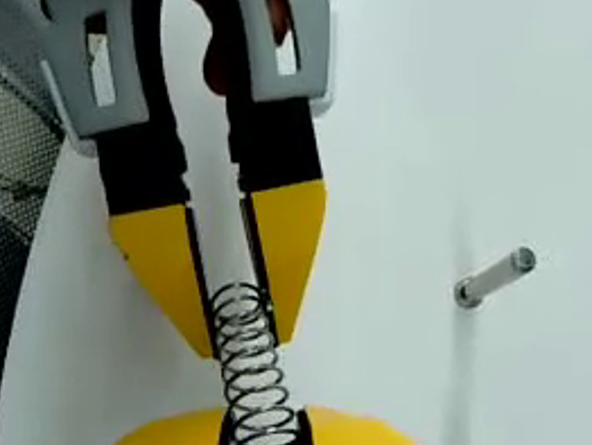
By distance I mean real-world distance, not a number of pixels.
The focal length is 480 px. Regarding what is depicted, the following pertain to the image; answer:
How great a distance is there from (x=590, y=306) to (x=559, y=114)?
0.447 feet

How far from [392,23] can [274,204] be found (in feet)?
0.768

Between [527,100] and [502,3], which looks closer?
[527,100]

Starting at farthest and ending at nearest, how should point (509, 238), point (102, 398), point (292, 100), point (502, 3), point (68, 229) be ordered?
point (502, 3), point (509, 238), point (68, 229), point (102, 398), point (292, 100)

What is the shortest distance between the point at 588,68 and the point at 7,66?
1.370 feet

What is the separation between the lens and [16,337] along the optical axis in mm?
202

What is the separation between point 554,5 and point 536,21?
0.044 m

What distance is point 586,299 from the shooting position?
0.246 m

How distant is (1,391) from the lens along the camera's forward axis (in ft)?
0.628

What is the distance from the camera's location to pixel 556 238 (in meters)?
0.258

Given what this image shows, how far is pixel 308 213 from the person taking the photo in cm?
12.9

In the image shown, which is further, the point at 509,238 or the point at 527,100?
the point at 527,100

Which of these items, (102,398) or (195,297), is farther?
(102,398)

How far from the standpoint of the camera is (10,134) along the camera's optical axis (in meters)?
0.240

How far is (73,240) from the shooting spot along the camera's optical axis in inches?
8.83

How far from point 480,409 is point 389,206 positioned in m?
0.118

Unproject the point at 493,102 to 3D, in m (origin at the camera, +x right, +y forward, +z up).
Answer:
(0.132, 0.291, 0.077)

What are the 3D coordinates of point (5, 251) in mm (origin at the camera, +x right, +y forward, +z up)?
(-167, 240, -20)

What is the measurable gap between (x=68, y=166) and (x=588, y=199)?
0.319m

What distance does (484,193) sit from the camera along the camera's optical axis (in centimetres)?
26.3

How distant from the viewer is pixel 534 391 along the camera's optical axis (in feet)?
0.729

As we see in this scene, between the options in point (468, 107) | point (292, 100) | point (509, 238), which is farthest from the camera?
point (468, 107)

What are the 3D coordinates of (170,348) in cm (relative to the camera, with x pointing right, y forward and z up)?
(-5.7, 21.1, -5.9)
